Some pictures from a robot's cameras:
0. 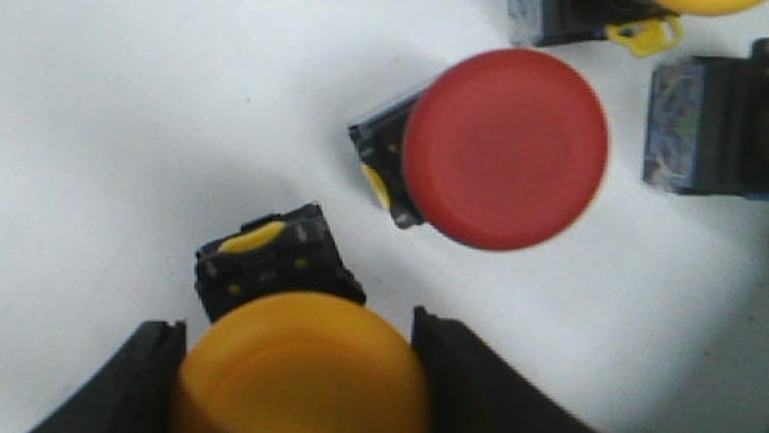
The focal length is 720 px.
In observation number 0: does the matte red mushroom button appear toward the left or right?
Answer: right
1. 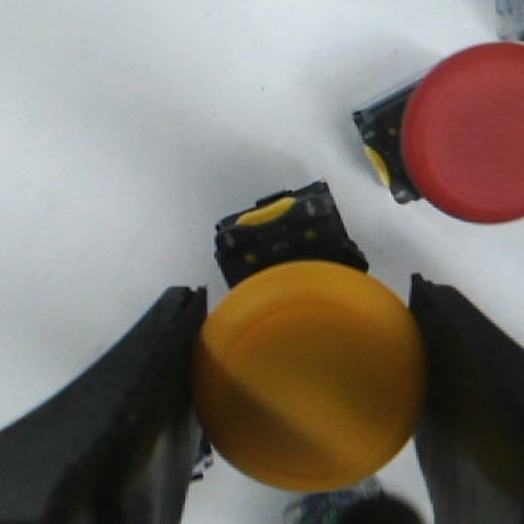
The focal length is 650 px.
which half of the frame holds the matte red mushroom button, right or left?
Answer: right
